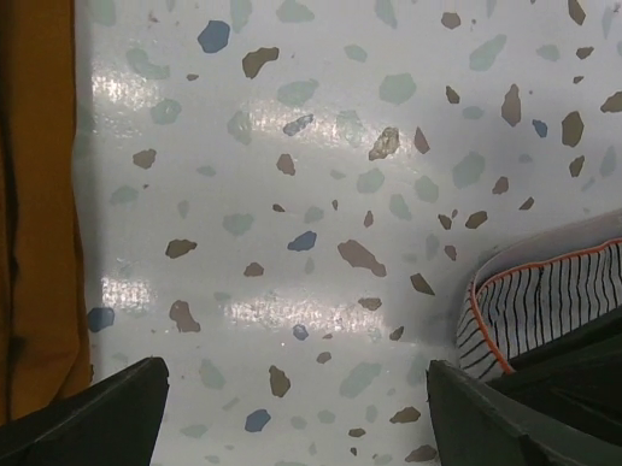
**What left-right shift would put the TCP in line with the striped fabric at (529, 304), in centimeters? Tell me briefly.**
Approximately 13.3 centimeters right.

**find the forward offset of the striped fabric from the fingertips along the approach axis
Report lengths in centimeters. Tell me briefly.**
10.0 centimeters or so.

